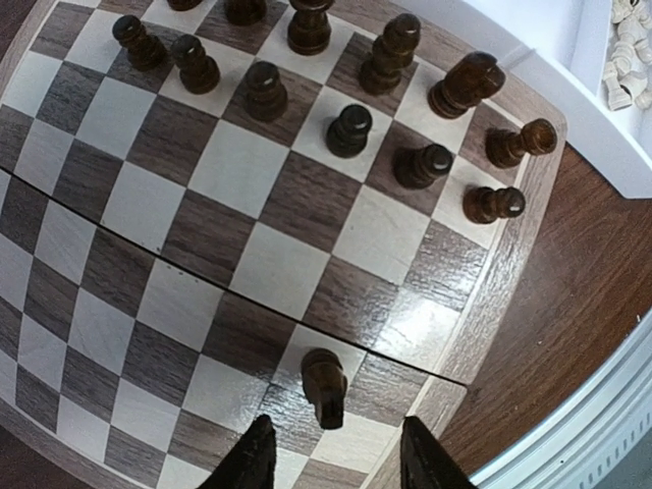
Please verify whether the lens is less than 30 cm from the chessboard near (307, 204). Yes or no?
Answer: yes
From where this photo was taken, how far away is the dark chessmen near (348, 128) (centimetres)? Leave out the unit.
Answer: 10.2
how far away is the spot at (192, 232) from the camera in this shot
Give it in centimetres. Leave out the unit.
Answer: 12.3
how far away is the spot at (369, 378) from the camera in this shot
Give it in centimetres. Leave out the unit.
Answer: 13.6
Is the spot at (42, 169) nearer the camera than the spot at (607, 440) is? Yes or no?
Answer: yes
